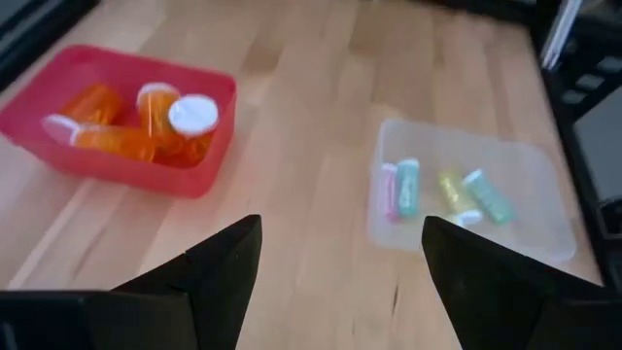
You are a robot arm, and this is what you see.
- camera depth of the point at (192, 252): 78 millimeters
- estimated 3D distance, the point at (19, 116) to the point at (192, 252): 326 millimeters
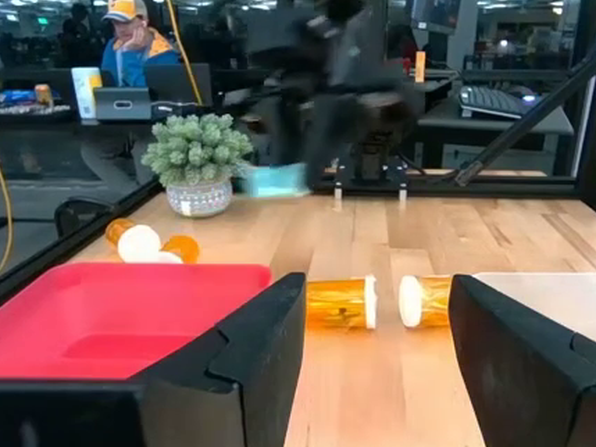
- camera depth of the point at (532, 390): 63 millimeters
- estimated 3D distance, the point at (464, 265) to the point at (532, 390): 477 millimeters
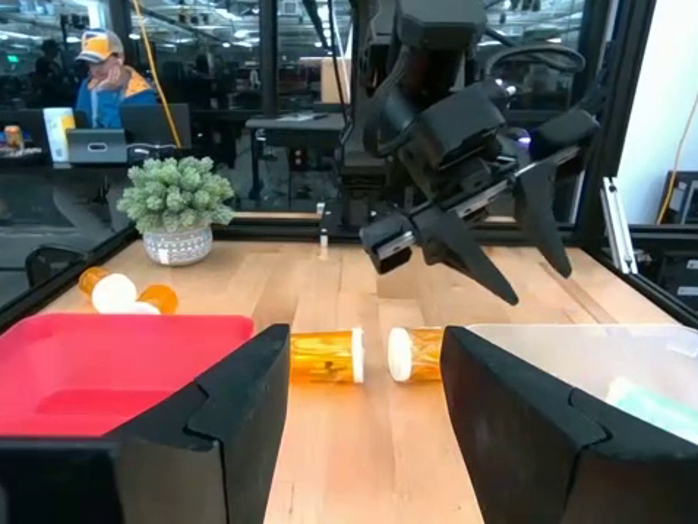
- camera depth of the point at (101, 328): 370 millimeters
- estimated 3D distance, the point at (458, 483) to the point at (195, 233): 468 millimeters
